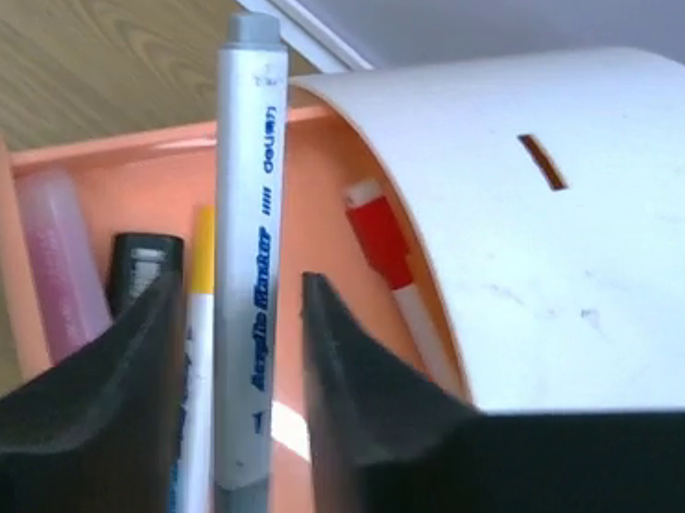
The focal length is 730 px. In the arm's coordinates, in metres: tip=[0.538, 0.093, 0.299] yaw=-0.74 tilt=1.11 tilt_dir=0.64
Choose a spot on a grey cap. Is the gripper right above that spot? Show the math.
Grey cap: pixel (239, 508)
Where the gripper would land: (241, 289)
Offset right in the image ≈ -0.002 m
Offset up in the image ≈ -0.041 m
Image right, in the arm's axes = (cos(yaw), sin(yaw)) = (cos(-0.74), sin(-0.74)) = (0.738, -0.674)
Image up, in the arm's axes = (-sin(yaw), cos(yaw)) = (0.674, 0.738)
Move = offset right * image right + offset up * image up = -0.002 * (0.738, -0.674) + (-0.041) * (0.674, 0.738) = (-0.029, -0.029) m
Goal = tip + move = (0.538, 0.093) + (-0.029, -0.029) = (0.509, 0.064) m
Length of the move = sqrt((-0.029)^2 + (-0.029)^2) = 0.041 m
Lined up (within 0.02 m)? 0.041 >= 0.02, so no
